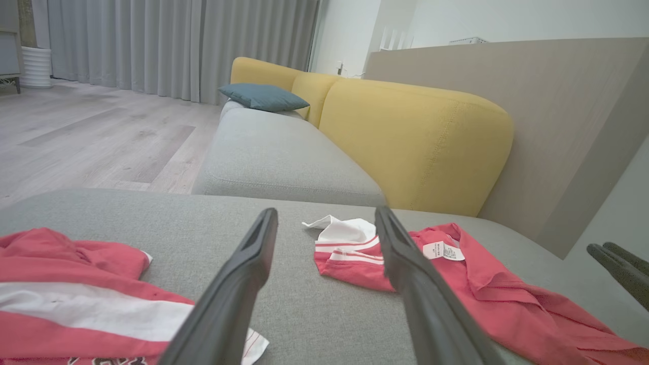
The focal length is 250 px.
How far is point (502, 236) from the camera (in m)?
0.582
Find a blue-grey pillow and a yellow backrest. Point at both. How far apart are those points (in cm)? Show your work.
Blue-grey pillow: pixel (266, 98), depth ≈ 162.0 cm
Yellow backrest: pixel (427, 136), depth ≈ 70.9 cm
Difference in the image plane ≈ 81.7 cm
Depth difference = 162.0 - 70.9 = 91.1 cm
Total distance = sqrt(difference in the image plane^2 + depth difference^2) = sqrt(81.7^2 + 91.1^2) = 122.4 cm
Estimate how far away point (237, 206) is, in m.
0.435
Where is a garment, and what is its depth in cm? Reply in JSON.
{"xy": [86, 316], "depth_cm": 17.6}
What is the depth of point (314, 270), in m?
0.314
